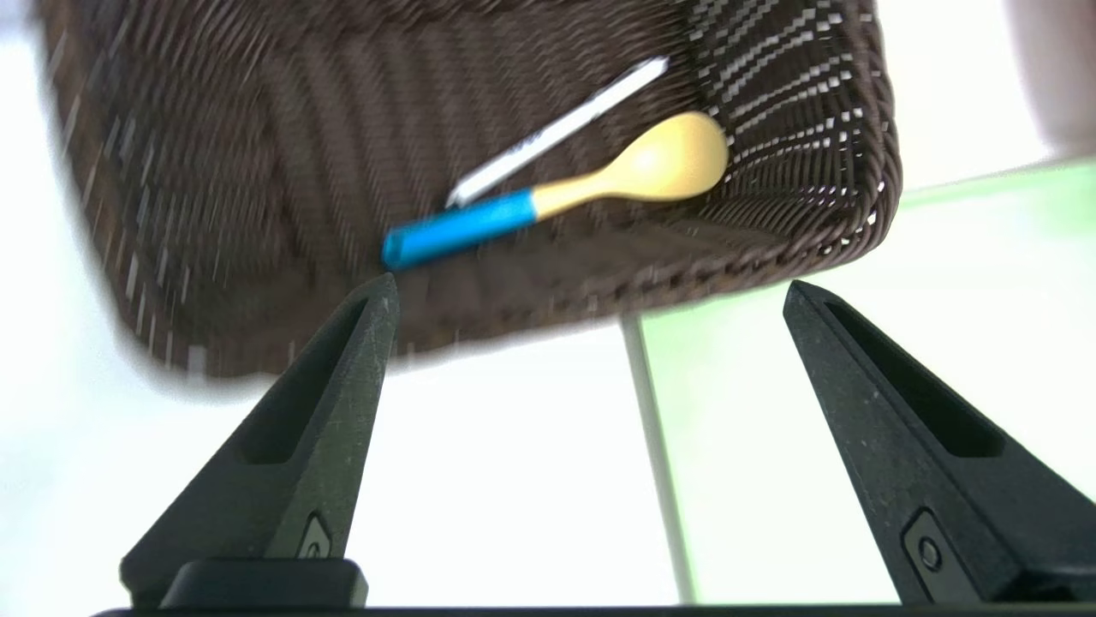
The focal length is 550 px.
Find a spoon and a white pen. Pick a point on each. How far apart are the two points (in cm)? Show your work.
Spoon: at (668, 168), depth ≈ 28.5 cm
White pen: at (497, 170), depth ≈ 28.8 cm
Difference across the image ≈ 8.9 cm
Depth difference = 28.8 − 28.5 = 0.3 cm
Distance = √(difference across the image² + depth difference²) = √(8.9² + 0.3²) = 8.9 cm
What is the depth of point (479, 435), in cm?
29.8
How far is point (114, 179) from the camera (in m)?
0.19
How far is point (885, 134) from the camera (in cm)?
21.6
